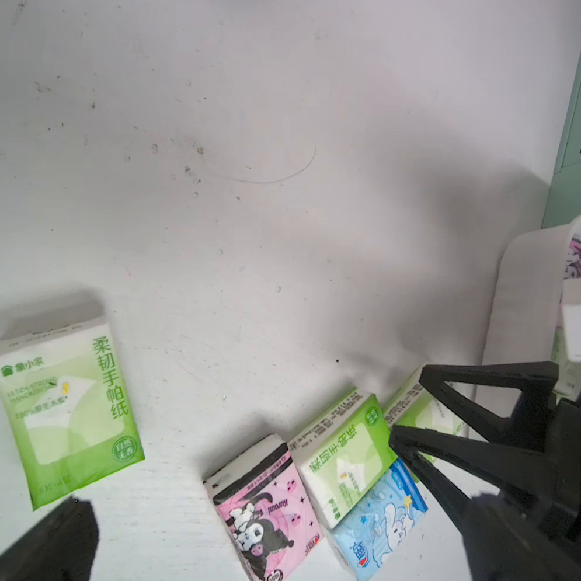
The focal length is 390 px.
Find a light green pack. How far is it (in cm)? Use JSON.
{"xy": [58, 374], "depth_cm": 18.7}
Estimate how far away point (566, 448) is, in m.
0.192
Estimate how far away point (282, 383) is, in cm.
27.4
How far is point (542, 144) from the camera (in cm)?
41.5
